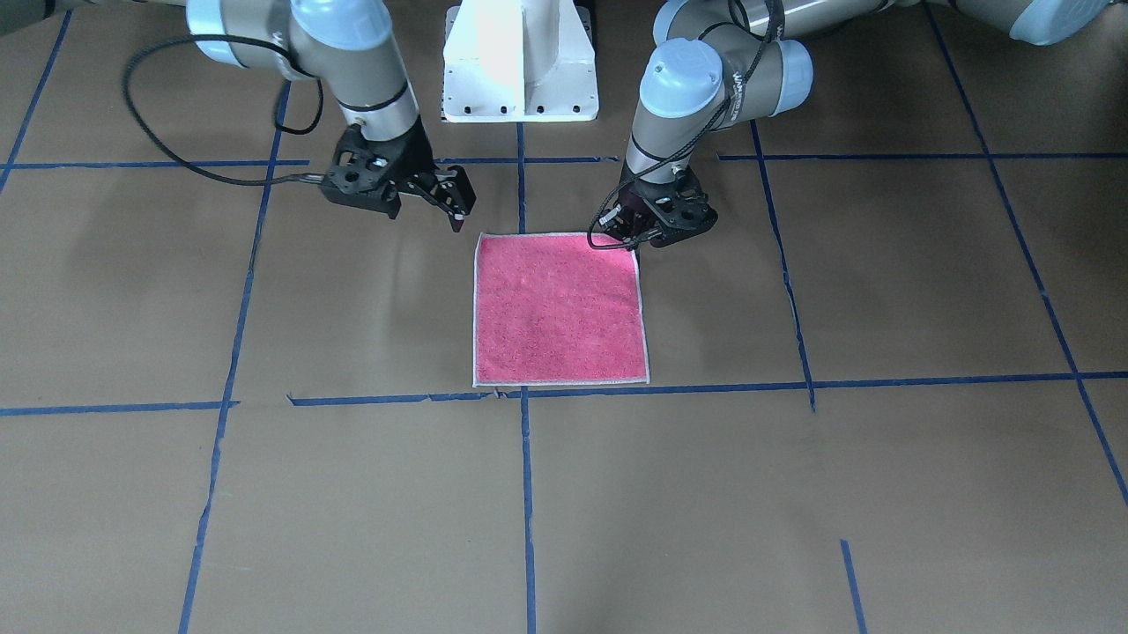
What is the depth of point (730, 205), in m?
0.979
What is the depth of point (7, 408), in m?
0.804
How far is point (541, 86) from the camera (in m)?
1.040
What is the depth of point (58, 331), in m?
0.844
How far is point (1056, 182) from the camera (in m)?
1.029
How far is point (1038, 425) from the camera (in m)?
0.848
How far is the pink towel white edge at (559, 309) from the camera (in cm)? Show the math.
Actual size ≈ 24.6 cm
Edge pixels: (475, 309), (643, 309)
Size in pixels = 643 − 475 = 168 px
Focal length ≈ 610 px
Depth = focal length × actual size ÷ size in pixels = 610 × 24.6 ÷ 168 = 89.3 cm
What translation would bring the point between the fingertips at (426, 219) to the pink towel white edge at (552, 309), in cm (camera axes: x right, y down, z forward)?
16.4, 11.7, 8.2
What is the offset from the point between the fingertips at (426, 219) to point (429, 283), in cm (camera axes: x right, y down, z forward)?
-1.5, 7.9, 8.8
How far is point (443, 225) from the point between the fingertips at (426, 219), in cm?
13.8
